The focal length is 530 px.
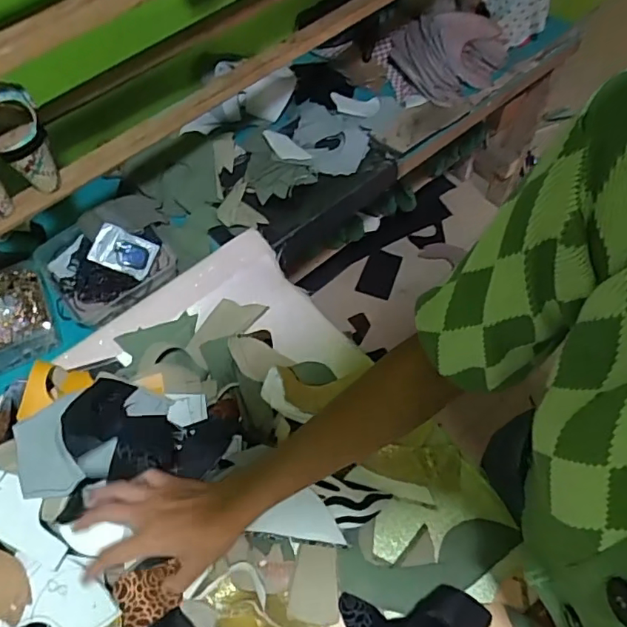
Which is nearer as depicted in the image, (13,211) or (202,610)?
(202,610)

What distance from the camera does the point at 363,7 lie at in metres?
0.883

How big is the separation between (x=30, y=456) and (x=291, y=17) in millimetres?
994

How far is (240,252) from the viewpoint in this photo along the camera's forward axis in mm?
780

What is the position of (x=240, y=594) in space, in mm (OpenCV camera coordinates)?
(-78, 296, 556)

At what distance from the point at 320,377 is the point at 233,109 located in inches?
26.51

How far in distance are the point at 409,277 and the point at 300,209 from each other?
2.424ft

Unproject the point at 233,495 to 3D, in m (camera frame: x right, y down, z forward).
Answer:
(-0.071, 0.161, 0.465)

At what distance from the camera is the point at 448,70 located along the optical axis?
1.109 m

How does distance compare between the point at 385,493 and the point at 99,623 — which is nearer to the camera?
the point at 99,623

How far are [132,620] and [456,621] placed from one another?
0.316 metres

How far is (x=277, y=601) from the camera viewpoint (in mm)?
563

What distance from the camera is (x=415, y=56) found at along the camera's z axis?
1.134 m

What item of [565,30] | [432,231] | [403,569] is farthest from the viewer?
[432,231]

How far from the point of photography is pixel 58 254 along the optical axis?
36.95 inches

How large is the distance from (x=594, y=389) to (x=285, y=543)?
409mm

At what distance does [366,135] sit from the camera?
3.470ft

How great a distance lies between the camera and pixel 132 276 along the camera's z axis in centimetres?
88.2

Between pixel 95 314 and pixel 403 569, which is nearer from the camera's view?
pixel 403 569

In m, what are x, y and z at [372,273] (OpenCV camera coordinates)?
(0.185, -0.126, 1.664)

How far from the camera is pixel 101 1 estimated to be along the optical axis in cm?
60.0

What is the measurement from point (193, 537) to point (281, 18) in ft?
3.343

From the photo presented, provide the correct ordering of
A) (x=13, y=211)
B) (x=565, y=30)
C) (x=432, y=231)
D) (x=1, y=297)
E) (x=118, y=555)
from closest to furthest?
(x=118, y=555) → (x=13, y=211) → (x=1, y=297) → (x=565, y=30) → (x=432, y=231)
